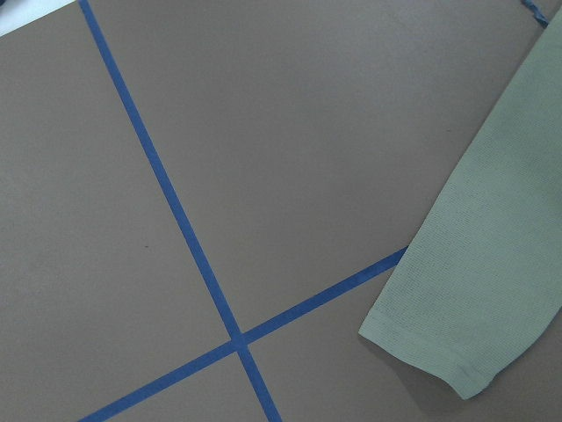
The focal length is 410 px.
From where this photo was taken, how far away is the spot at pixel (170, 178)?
0.38 meters

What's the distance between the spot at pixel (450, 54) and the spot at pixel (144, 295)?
0.37 meters

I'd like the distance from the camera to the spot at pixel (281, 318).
0.35 meters

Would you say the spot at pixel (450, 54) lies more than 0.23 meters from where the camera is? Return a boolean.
true

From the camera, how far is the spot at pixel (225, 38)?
0.42 meters

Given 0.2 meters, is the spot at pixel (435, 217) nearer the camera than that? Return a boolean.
false

